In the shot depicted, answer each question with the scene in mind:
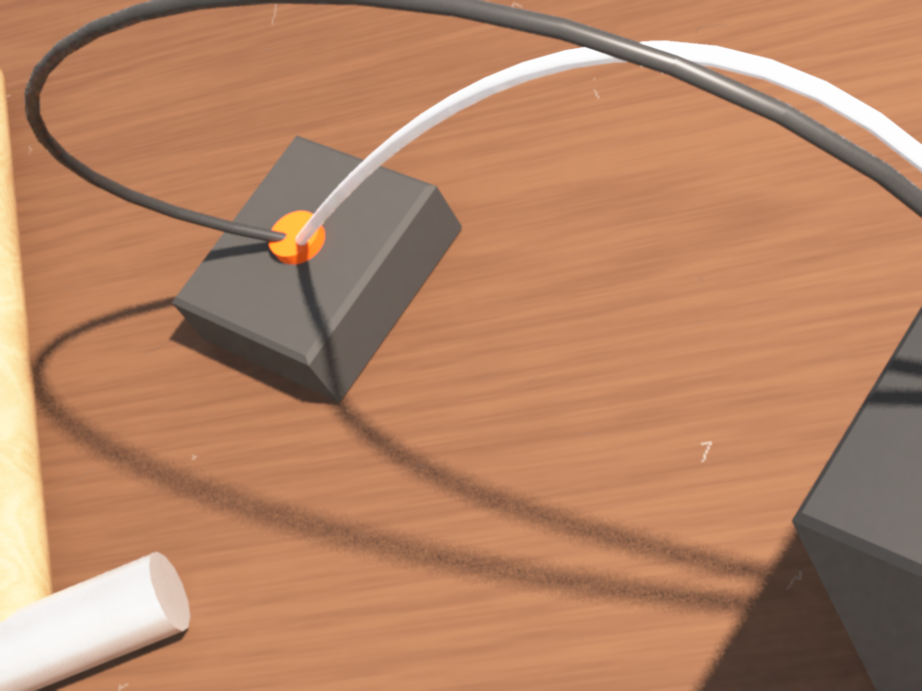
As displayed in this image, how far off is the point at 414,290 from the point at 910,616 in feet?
0.859

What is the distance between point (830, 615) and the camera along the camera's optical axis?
21.18 inches

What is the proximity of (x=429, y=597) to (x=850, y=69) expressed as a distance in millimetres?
226

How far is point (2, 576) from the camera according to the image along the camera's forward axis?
0.623m

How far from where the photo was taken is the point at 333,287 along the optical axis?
633 mm

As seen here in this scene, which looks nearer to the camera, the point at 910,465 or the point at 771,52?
the point at 910,465

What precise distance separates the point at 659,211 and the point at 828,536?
0.769ft

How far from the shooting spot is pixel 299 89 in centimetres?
73.2

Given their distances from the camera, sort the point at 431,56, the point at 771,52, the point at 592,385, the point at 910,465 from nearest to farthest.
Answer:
1. the point at 910,465
2. the point at 592,385
3. the point at 771,52
4. the point at 431,56

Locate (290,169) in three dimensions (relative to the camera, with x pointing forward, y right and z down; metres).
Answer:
(0.670, -0.060, -0.062)

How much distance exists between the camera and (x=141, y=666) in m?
0.615

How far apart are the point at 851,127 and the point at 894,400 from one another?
21.7 cm

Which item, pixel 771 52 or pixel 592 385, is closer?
pixel 592 385

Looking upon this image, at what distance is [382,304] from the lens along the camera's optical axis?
2.105 ft

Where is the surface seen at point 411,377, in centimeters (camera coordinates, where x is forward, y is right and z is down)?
(63.8, -1.6, 1.1)

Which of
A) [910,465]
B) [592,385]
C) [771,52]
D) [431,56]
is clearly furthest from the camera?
[431,56]

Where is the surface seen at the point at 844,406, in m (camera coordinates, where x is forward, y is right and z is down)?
(0.572, 0.115, 0.018)

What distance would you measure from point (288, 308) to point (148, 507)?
0.277 ft

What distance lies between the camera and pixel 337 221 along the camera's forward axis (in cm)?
64.9

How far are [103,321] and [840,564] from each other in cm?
35.4

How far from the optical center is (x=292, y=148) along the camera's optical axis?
67.5cm

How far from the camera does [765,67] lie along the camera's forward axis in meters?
0.368

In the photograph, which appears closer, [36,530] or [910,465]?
[910,465]
